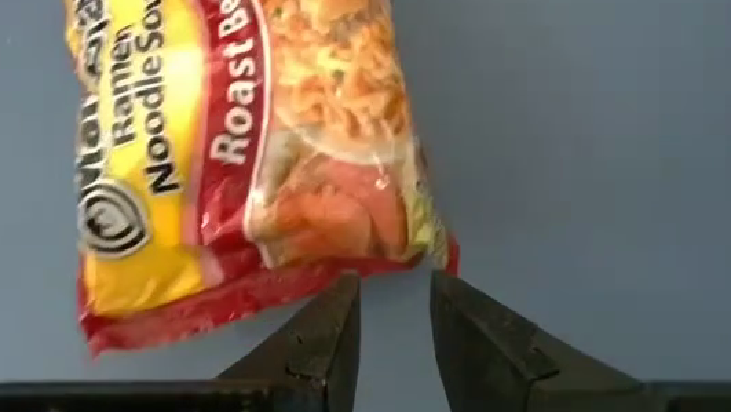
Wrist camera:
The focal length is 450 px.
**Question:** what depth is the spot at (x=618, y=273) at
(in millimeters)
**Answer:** 146 mm

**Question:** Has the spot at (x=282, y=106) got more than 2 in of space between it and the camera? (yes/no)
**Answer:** yes

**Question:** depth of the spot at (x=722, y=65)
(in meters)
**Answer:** 0.147 m

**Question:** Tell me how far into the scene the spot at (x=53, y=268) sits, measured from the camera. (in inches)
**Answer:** 6.4 in

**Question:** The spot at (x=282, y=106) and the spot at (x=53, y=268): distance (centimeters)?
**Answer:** 11.8 cm

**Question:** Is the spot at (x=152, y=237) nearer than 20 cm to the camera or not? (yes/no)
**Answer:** yes

